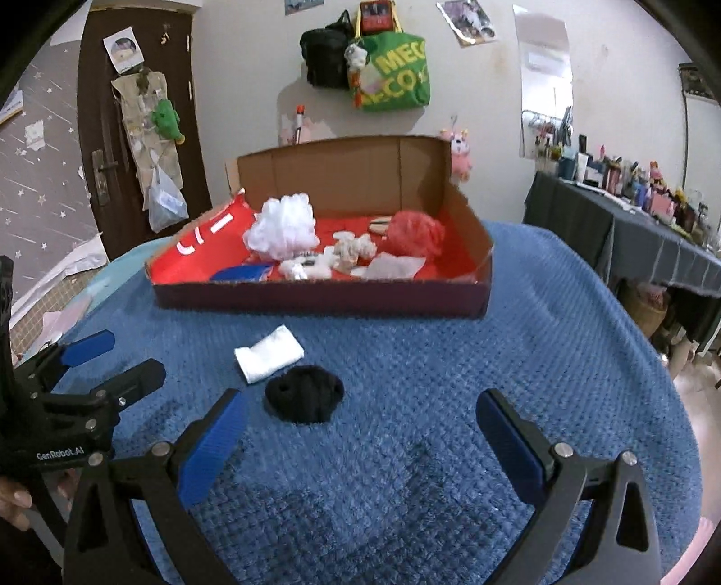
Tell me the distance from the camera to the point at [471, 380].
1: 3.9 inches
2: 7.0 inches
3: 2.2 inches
2
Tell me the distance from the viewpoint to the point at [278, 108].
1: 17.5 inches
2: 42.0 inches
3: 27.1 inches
2
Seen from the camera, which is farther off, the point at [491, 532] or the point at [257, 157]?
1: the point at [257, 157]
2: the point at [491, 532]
1
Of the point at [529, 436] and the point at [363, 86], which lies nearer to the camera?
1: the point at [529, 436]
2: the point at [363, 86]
1
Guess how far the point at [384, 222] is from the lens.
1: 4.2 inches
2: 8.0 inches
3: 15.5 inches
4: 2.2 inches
3
